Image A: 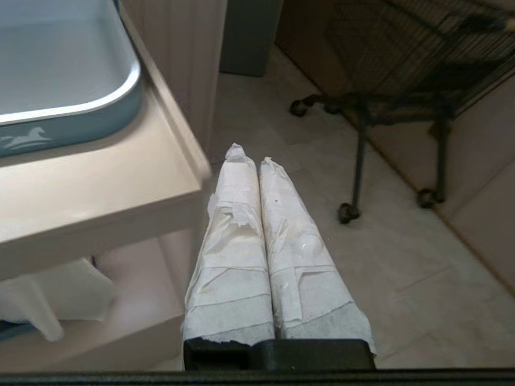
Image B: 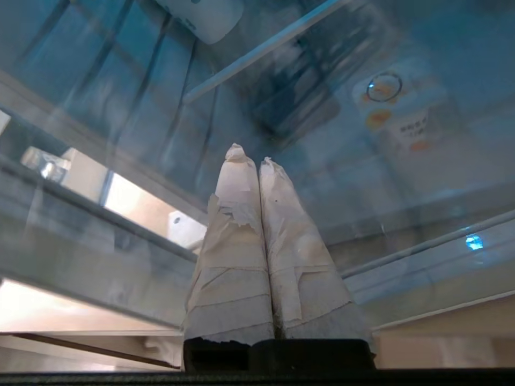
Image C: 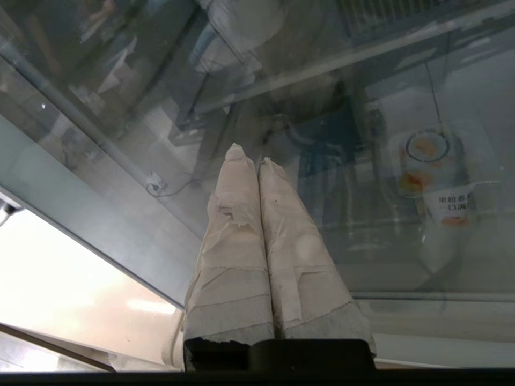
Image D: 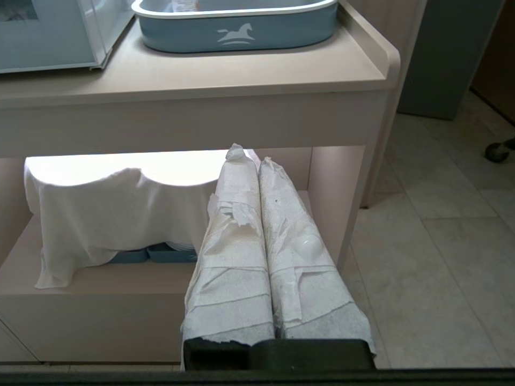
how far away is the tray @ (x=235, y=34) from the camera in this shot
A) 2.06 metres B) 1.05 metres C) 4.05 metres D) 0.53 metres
D
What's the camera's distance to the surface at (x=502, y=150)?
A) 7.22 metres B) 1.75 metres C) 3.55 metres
B
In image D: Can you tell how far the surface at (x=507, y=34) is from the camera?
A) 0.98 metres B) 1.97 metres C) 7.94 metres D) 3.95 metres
B
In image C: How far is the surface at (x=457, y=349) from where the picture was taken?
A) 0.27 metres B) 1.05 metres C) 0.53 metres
A
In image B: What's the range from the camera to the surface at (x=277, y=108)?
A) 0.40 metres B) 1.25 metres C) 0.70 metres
A
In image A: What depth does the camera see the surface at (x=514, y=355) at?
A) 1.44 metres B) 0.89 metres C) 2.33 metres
A
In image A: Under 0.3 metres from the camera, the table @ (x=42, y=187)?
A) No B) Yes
A
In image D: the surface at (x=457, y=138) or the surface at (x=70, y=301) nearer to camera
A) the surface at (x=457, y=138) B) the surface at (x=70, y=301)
B
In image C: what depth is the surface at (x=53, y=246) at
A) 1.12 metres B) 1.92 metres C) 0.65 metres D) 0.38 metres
C
